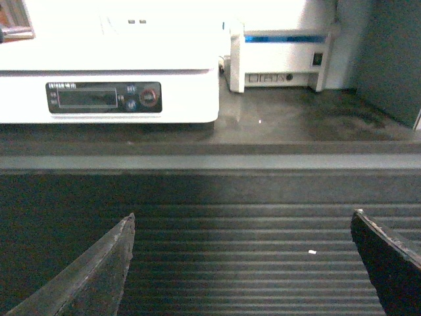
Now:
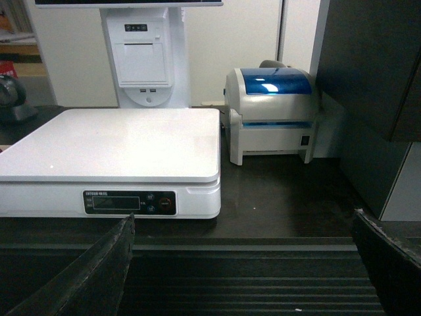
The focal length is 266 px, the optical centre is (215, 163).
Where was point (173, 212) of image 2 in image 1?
[159, 109]
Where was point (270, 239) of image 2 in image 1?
[281, 147]
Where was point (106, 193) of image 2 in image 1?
[74, 85]
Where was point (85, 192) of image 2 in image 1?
[48, 84]
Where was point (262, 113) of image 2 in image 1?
[267, 22]
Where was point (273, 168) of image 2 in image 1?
[280, 95]
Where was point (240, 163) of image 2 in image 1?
[242, 90]
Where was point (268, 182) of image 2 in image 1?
[274, 104]
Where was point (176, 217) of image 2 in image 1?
[163, 119]
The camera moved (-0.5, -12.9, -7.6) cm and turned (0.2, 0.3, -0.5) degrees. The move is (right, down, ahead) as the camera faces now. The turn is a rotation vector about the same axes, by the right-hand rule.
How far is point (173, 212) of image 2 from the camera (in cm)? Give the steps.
In image 1: (159, 109)
Lens distortion: small
Without the rotation = (159, 109) rotated by (-0.2, -0.3, 0.5) degrees = (158, 109)
Disparity in y = 109 - 212 = -103 px
Pixels from centre = 109 - 163 = -54 px
Depth = (focal length * move down - pixels from centre * move ahead) / disparity = (266 * (-12.9) - (-54) * (-7.6)) / (-103) = (-3431.4 - 410.4) / (-103) = -3841.8 / (-103) = 37.3 cm
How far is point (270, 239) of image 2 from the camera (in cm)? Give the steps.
In image 1: (281, 147)
Lens distortion: small
Without the rotation = (281, 147) rotated by (-0.2, -0.3, 0.5) degrees = (280, 149)
Disparity in y = 149 - 239 = -90 px
Pixels from centre = 149 - 163 = -14 px
Depth = (focal length * move down - pixels from centre * move ahead) / disparity = (266 * (-12.9) - (-14) * (-7.6)) / (-90) = (-3431.4 - 106.4) / (-90) = -3537.8 / (-90) = 39.3 cm
